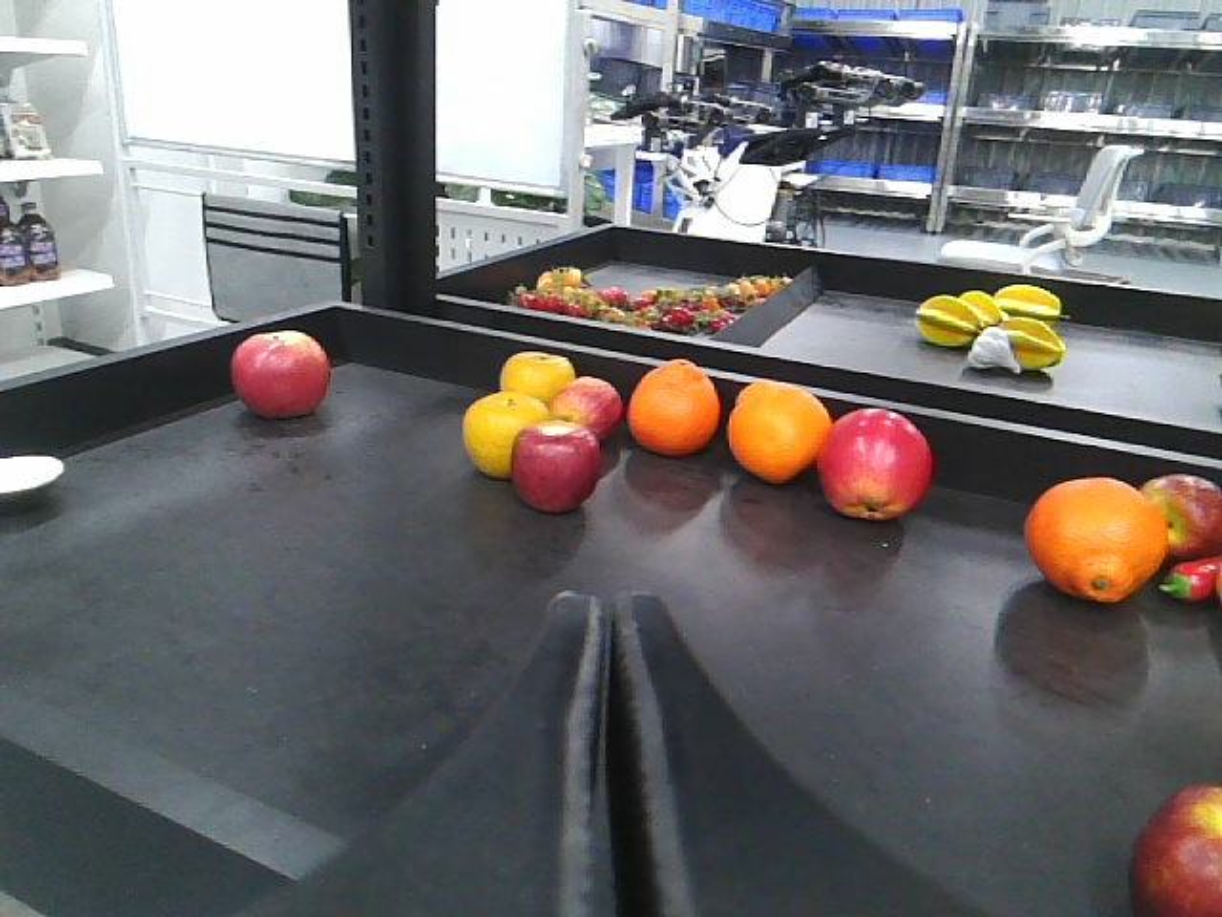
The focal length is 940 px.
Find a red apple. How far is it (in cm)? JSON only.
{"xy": [875, 459], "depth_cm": 80.3}
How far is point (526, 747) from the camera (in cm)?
8.1
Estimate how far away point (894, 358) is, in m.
1.341
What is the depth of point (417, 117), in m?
1.137
